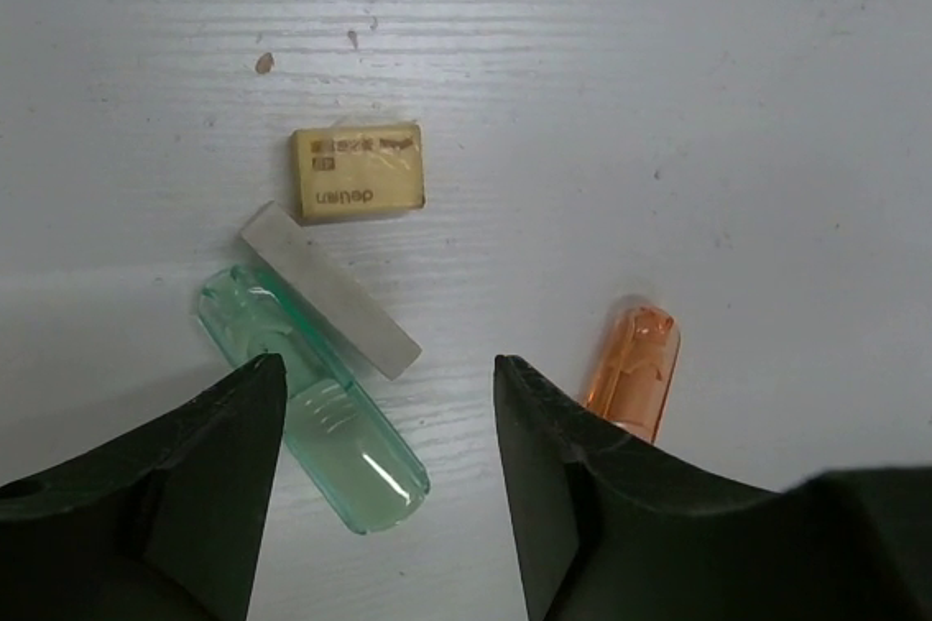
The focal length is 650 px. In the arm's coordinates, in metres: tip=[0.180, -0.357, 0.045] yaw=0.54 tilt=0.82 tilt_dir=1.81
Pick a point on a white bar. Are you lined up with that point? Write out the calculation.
White bar: at (334, 293)
Where the gripper would land, going straight down: (369, 354)
Error right in the picture ≈ -0.009 m
Error up in the picture ≈ 0.016 m
Picture right, in the arm's axes = (cos(yaw), sin(yaw)) = (cos(0.54), sin(0.54)) = (0.858, 0.514)
Picture up, in the arm's axes = (-sin(yaw), cos(yaw)) = (-0.514, 0.858)
Move = error right × picture right + error up × picture up = -0.009 × (0.858, 0.514) + 0.016 × (-0.514, 0.858) = (-0.016, 0.009) m
New position = tip + move = (0.180, -0.357) + (-0.016, 0.009) = (0.164, -0.348) m
Distance to move = √((-0.016)² + 0.009²) = 0.018 m
Lined up (within 0.02 m)? 0.018 < 0.02, so yes
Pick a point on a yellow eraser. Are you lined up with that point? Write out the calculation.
Yellow eraser: at (357, 171)
Where the gripper would land, going straight down: (369, 354)
Error right in the picture ≈ -0.001 m
Error up in the picture ≈ 0.046 m
Picture right, in the arm's axes = (cos(yaw), sin(yaw)) = (cos(0.54), sin(0.54)) = (0.858, 0.514)
Picture up, in the arm's axes = (-sin(yaw), cos(yaw)) = (-0.514, 0.858)
Move = error right × picture right + error up × picture up = -0.001 × (0.858, 0.514) + 0.046 × (-0.514, 0.858) = (-0.025, 0.039) m
New position = tip + move = (0.180, -0.357) + (-0.025, 0.039) = (0.155, -0.318) m
Distance to move = √((-0.025)² + 0.039²) = 0.046 m
Lined up (within 0.02 m)? 0.046 ≥ 0.02, so no
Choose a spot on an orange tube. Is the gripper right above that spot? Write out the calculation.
Orange tube: at (633, 372)
Where the gripper would land, going straight down: (369, 354)
Error right in the picture ≈ 0.086 m
Error up in the picture ≈ -0.013 m
Picture right, in the arm's axes = (cos(yaw), sin(yaw)) = (cos(0.54), sin(0.54)) = (0.858, 0.514)
Picture up, in the arm's axes = (-sin(yaw), cos(yaw)) = (-0.514, 0.858)
Move = error right × picture right + error up × picture up = 0.086 × (0.858, 0.514) + (-0.013) × (-0.514, 0.858) = (0.080, 0.033) m
New position = tip + move = (0.180, -0.357) + (0.080, 0.033) = (0.260, -0.324) m
Distance to move = √(0.080² + 0.033²) = 0.087 m
Lined up (within 0.02 m)? 0.087 ≥ 0.02, so no
